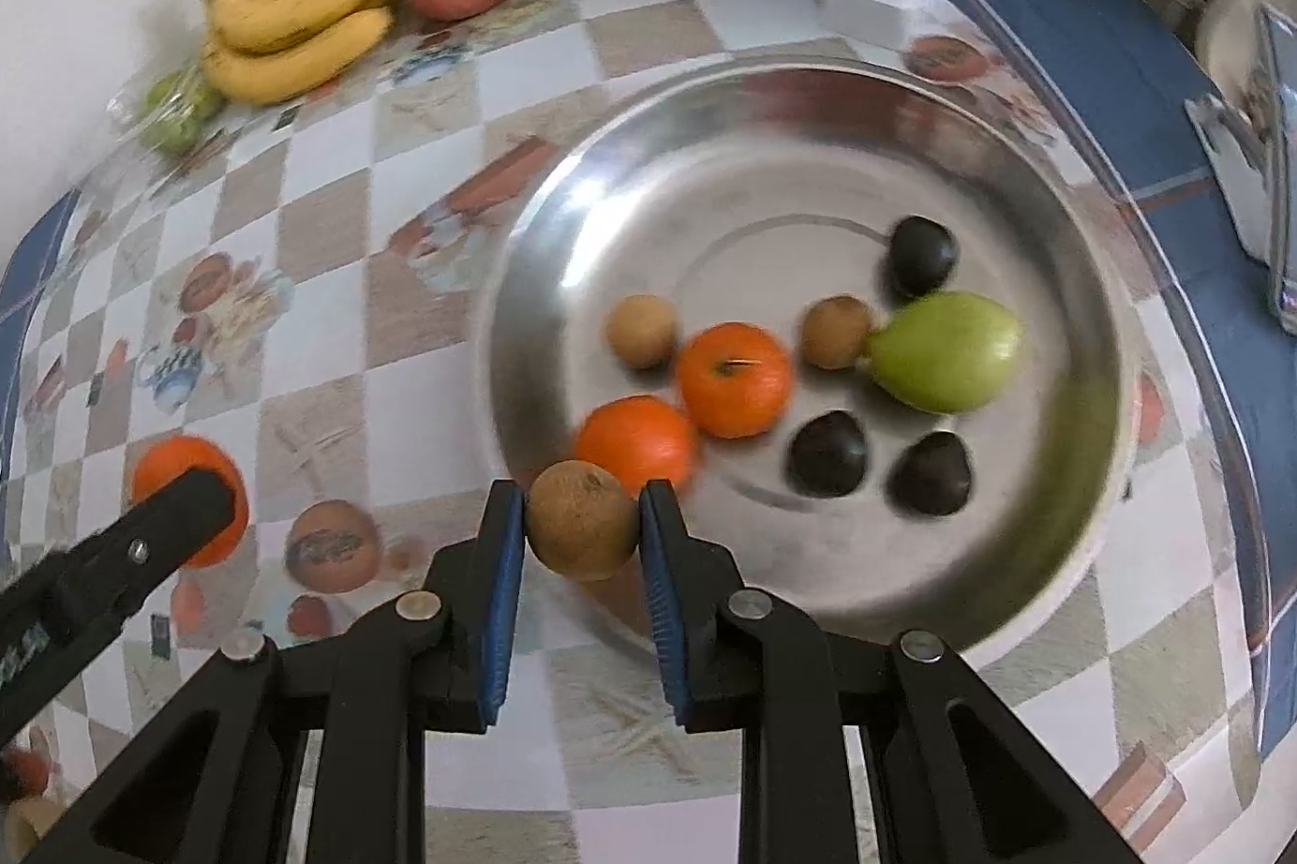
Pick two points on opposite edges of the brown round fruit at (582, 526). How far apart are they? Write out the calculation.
Actual span: about 2.6 cm
Edges: (582, 462), (582, 580)
Apparent span = 580 - 462 = 118 px
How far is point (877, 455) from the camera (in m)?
0.172
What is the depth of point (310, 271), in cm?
27.9
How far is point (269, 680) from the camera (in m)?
0.062
